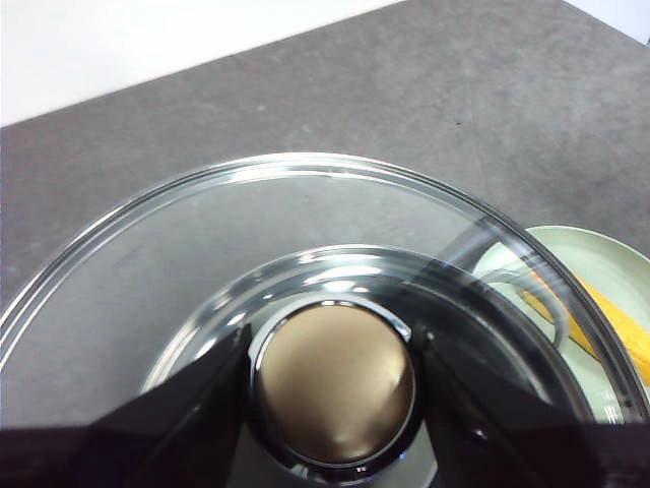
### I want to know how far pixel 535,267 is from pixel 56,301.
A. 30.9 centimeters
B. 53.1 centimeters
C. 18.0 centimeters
C

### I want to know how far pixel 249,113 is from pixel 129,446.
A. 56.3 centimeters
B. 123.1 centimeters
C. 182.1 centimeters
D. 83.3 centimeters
A

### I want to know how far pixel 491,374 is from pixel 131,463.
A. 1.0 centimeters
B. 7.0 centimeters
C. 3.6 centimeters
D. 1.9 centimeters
B

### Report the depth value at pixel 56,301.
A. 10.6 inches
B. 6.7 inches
B

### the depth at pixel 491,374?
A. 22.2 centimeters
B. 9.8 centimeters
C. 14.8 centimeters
B

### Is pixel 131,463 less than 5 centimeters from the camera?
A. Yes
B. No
B

